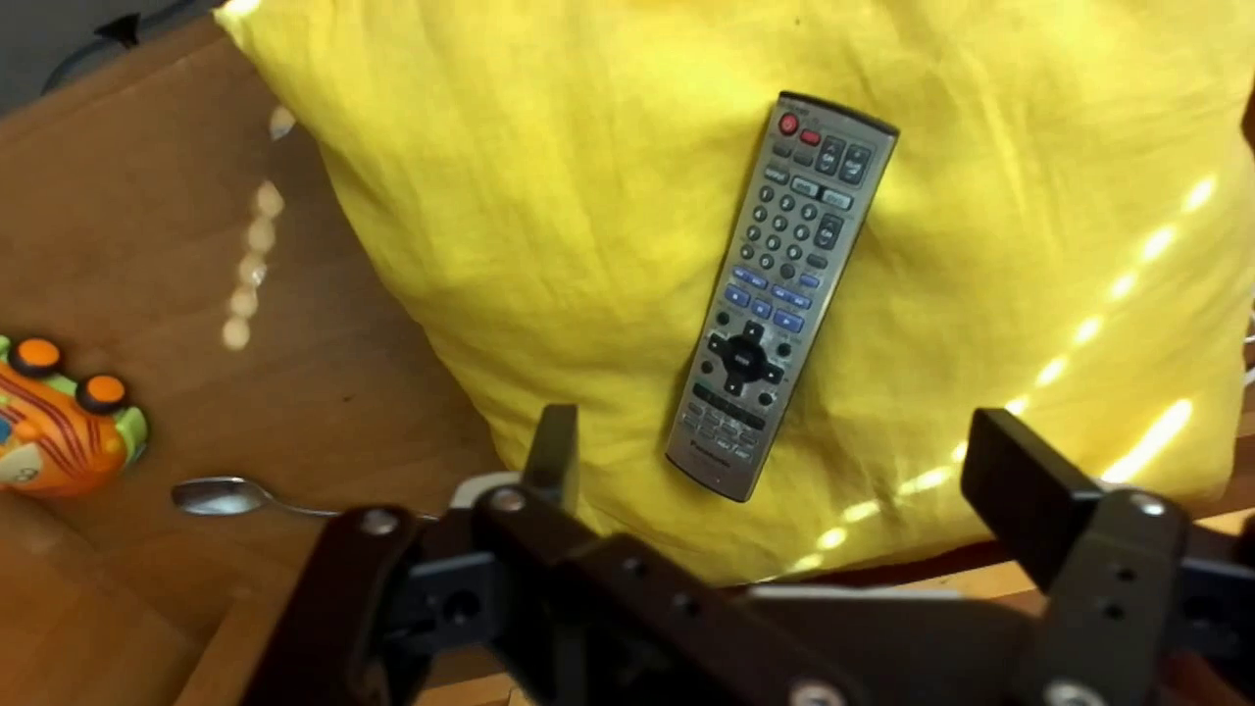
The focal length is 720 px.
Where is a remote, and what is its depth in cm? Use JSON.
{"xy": [826, 150], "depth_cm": 28.7}
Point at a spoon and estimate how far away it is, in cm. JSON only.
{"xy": [216, 496], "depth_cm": 54.7}
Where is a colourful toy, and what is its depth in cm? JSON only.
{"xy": [72, 428], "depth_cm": 47.3}
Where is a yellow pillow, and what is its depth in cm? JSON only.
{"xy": [537, 128], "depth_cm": 29.3}
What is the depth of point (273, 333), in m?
0.475
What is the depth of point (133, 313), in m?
0.467
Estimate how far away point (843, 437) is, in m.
0.353
